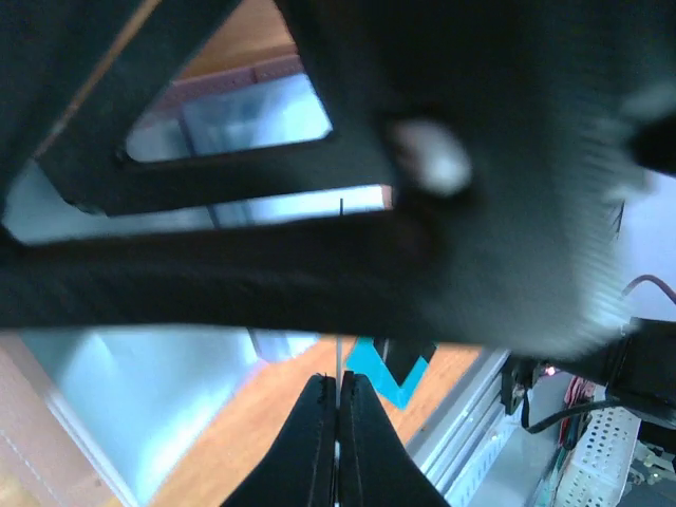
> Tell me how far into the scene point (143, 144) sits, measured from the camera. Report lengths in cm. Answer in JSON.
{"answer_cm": 11.0}
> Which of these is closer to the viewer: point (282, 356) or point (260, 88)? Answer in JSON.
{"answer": "point (260, 88)"}
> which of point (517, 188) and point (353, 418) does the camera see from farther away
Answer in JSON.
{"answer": "point (353, 418)"}
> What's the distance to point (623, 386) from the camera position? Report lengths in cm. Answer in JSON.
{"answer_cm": 37.9}
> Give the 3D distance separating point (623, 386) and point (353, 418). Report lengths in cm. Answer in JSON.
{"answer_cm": 41.7}
